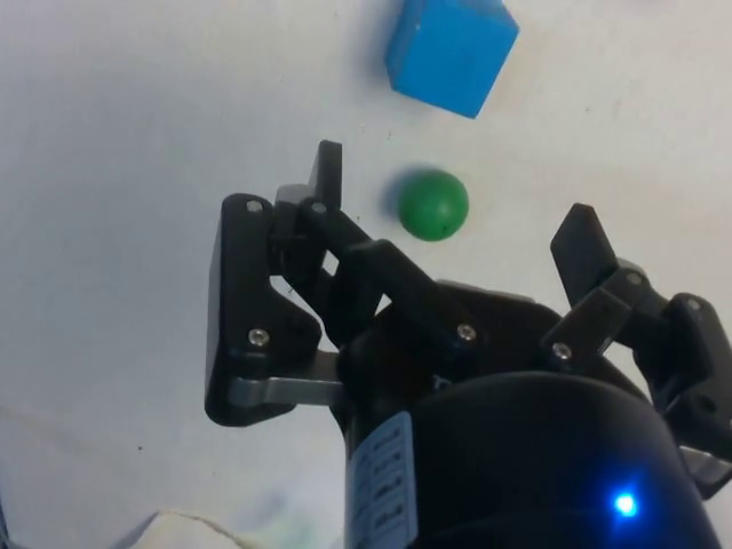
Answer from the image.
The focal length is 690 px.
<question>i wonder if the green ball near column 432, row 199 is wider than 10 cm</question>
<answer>no</answer>
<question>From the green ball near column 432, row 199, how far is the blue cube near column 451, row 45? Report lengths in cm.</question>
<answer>9.7 cm</answer>
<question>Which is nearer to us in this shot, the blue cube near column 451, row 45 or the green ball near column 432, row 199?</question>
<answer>the blue cube</answer>
